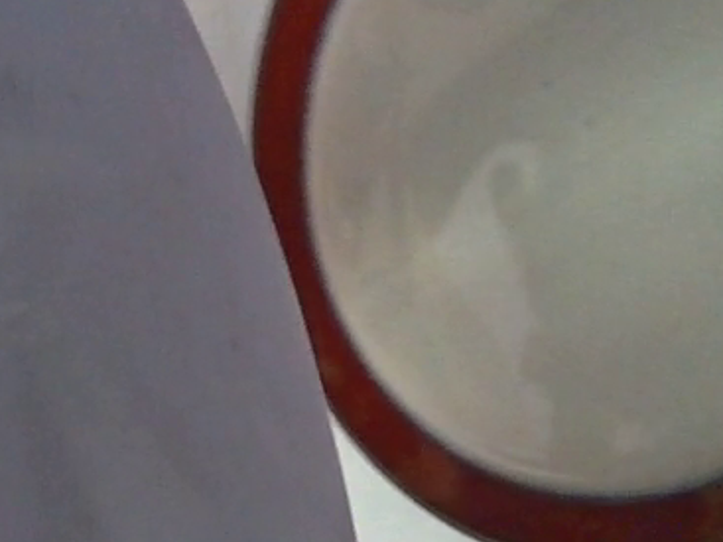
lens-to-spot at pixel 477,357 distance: 246 millimetres
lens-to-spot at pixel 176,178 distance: 67 millimetres
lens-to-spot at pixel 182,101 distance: 70 millimetres
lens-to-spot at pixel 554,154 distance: 227 millimetres
